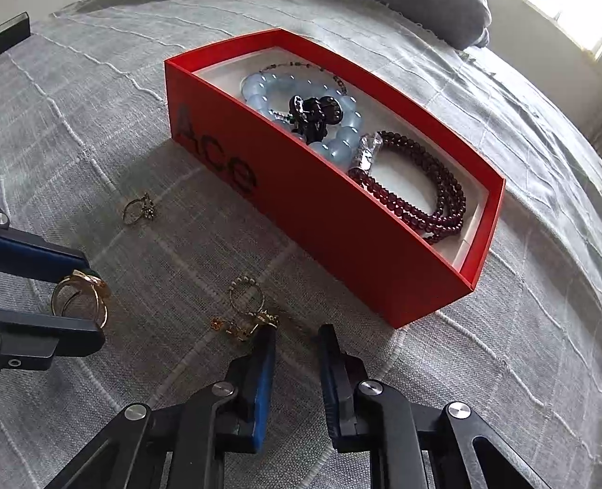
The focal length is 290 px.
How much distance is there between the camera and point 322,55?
0.16m

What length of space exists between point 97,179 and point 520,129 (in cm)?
55.0

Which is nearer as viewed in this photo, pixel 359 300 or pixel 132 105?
pixel 359 300

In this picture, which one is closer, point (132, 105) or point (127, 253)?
point (127, 253)

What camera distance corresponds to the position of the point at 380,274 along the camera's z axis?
0.383ft

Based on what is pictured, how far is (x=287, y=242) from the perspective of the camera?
144 mm

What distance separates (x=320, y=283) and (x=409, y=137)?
0.10 meters

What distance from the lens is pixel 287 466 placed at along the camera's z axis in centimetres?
9.3

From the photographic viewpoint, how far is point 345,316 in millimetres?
132

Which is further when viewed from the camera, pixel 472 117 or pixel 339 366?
pixel 472 117

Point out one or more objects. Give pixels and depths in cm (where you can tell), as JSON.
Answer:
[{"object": "green stone", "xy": [79, 298], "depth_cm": 10.5}, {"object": "thin gold ring", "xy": [136, 210]}]

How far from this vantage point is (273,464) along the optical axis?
0.303ft

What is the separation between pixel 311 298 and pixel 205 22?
37.4cm

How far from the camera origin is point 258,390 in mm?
77

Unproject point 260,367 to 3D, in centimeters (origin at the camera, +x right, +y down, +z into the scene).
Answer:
(-1.3, 4.0, 8.9)

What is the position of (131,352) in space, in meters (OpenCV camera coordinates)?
(-0.073, 0.046, 0.103)

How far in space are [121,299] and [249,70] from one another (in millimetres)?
148

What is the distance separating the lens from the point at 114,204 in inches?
5.31
